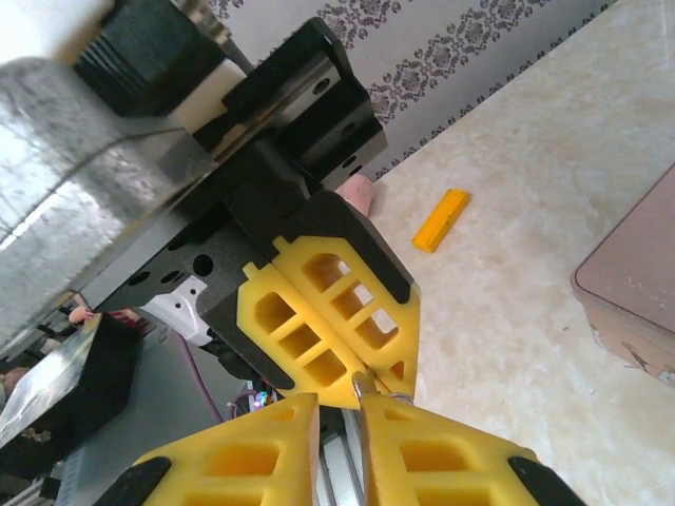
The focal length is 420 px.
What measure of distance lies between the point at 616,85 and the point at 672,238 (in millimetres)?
325

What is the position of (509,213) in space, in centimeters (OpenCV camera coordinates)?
(20.0, -5.1, 48.0)

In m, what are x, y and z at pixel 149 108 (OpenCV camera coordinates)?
(-0.028, -0.022, 0.061)

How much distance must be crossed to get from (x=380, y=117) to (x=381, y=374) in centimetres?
62.5

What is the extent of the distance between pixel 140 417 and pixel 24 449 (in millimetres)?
194

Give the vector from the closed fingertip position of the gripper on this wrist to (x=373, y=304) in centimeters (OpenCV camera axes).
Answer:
(0.9, -2.2, 2.3)

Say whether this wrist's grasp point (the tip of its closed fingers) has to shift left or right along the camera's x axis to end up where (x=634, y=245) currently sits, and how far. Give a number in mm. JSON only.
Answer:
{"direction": "right", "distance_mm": 208}

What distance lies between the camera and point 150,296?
0.14m

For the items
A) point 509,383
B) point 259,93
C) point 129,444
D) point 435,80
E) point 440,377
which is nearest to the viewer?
point 259,93

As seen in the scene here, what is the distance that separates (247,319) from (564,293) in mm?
361

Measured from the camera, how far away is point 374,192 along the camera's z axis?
2.147 feet

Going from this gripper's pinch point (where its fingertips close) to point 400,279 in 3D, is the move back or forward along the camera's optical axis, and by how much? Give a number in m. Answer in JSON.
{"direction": "forward", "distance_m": 0.020}

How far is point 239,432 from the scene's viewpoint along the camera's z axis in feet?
0.24

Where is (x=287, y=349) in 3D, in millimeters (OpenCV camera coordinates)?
(-14, 26, 119)

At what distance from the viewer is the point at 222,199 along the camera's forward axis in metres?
0.11

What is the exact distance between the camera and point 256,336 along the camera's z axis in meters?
0.12

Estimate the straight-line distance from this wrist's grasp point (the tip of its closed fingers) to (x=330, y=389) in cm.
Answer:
2.9

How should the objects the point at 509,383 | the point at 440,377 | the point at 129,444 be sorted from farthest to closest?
the point at 129,444
the point at 440,377
the point at 509,383

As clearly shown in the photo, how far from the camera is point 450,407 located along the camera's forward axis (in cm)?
38.1

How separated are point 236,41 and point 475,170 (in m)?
0.37

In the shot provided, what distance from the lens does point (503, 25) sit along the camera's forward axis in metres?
0.65

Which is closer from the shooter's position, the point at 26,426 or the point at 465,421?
the point at 465,421

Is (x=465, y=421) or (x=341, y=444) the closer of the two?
(x=465, y=421)

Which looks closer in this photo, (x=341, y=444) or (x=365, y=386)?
(x=365, y=386)

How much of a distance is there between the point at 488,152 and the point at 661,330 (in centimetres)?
36.6

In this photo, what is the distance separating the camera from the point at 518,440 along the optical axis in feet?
1.09

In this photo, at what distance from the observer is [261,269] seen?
4.45 inches
